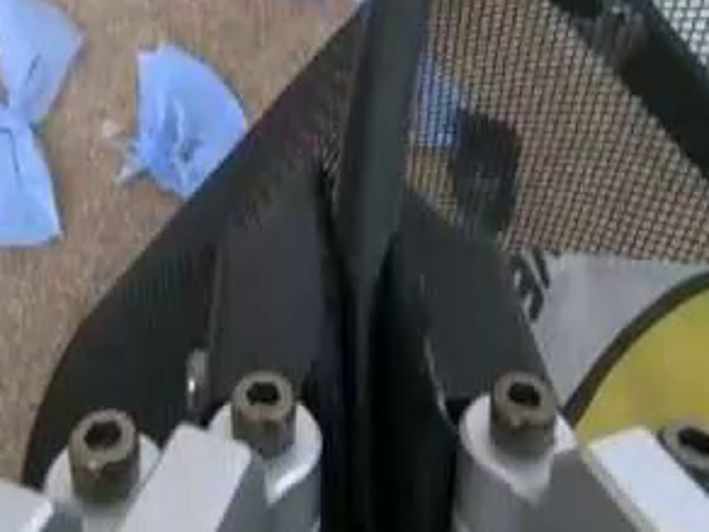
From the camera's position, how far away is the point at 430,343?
101mm

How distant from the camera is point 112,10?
38.8 cm

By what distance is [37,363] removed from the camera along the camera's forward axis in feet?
1.155

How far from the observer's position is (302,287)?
108mm

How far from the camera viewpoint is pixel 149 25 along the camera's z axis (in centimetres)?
39.8

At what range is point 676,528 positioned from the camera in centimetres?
7.2

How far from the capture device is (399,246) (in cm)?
11.6

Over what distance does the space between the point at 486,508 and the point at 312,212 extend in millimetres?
46

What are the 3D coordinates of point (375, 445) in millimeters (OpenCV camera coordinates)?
(3, 19, 111)

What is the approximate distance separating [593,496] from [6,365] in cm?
32.1

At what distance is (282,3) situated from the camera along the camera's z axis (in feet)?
1.445

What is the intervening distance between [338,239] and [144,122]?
0.294 m

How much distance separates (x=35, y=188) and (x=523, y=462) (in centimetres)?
32.0

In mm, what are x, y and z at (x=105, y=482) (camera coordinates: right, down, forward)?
(-27, 18, 84)

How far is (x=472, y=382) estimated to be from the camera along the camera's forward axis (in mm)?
97

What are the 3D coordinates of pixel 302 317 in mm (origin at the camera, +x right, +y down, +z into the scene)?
(-7, 5, 103)
